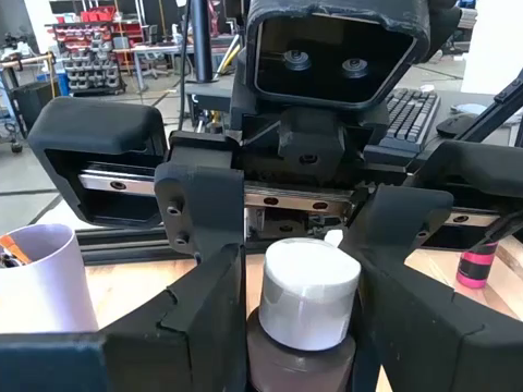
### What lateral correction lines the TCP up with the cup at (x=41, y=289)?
0.208 meters left, roughly.

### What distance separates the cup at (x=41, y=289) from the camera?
It's about 0.306 meters away.

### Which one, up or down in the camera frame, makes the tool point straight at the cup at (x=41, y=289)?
Down, in its own frame.

